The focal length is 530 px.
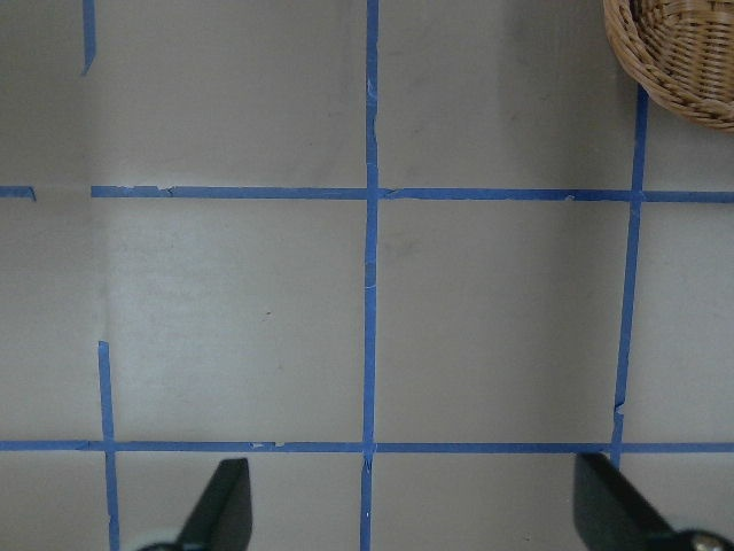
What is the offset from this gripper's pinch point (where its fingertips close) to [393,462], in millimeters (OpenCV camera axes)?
(12, 117, 344)

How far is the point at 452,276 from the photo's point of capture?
1.577 feet

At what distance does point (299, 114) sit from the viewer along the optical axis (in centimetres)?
45.9

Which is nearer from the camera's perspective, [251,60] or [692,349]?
[251,60]

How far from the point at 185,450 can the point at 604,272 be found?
16.57 inches

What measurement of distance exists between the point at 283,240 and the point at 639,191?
0.319 metres

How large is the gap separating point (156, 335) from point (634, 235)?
44.1 cm

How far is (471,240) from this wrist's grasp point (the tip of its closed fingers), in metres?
0.338

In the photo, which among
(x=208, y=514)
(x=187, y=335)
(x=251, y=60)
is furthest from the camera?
(x=187, y=335)

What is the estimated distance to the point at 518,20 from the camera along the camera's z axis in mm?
450

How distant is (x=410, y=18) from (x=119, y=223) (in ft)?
1.007

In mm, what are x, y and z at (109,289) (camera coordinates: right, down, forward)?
(-232, 11, 477)

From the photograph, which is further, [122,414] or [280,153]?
[122,414]

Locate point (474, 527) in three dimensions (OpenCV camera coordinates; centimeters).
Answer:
(10.2, 24.2, 51.4)

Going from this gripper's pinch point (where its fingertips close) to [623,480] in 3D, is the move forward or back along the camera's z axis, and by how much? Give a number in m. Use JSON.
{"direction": "back", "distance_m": 0.034}

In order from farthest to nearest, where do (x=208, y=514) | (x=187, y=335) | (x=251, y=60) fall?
(x=187, y=335), (x=251, y=60), (x=208, y=514)

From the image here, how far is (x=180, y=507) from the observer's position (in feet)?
1.664

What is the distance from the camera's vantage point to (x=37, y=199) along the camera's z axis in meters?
0.466

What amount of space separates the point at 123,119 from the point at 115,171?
4.5 cm

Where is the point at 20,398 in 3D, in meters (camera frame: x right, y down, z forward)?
(-0.322, 0.112, 0.489)

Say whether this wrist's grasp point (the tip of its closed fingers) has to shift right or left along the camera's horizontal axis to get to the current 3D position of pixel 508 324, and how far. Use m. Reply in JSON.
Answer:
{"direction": "right", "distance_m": 0.116}

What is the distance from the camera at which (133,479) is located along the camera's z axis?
1.647ft

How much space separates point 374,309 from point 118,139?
0.878ft

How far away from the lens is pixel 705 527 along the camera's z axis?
1.692 ft

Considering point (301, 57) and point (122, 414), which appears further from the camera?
point (122, 414)

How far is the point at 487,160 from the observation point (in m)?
0.466

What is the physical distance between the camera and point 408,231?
18.68 inches
